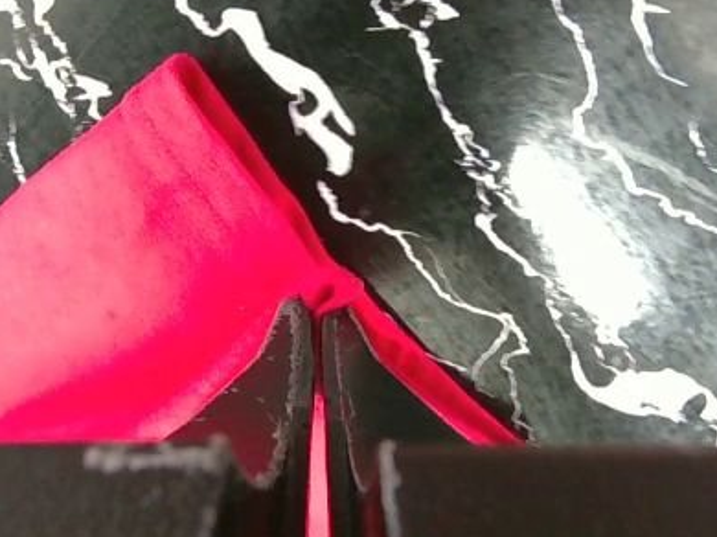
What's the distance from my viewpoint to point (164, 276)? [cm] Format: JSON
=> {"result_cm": 18.8}
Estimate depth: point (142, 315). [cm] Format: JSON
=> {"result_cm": 19.2}
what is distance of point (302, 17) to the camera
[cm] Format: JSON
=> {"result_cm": 18.2}
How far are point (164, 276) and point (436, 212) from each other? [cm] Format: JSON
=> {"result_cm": 7.4}
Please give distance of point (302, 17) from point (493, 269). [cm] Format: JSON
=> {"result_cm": 8.4}
